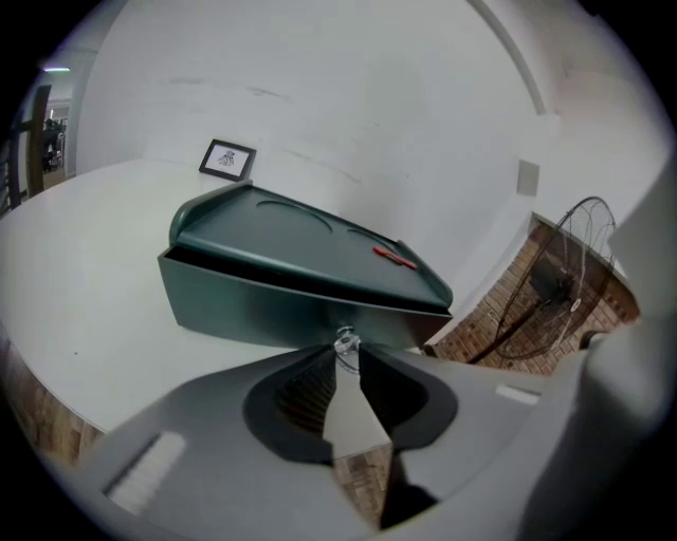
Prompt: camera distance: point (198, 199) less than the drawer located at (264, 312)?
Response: Yes.

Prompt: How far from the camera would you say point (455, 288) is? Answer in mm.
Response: The camera is 958 millimeters from point (455, 288).

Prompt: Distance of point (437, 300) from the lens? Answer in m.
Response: It's 0.154 meters away.

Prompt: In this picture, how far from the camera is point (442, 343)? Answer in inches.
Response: Approximately 45.3 inches.

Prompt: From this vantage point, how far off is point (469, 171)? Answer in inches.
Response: Somewhere near 21.5 inches.

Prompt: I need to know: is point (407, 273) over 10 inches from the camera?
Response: No.

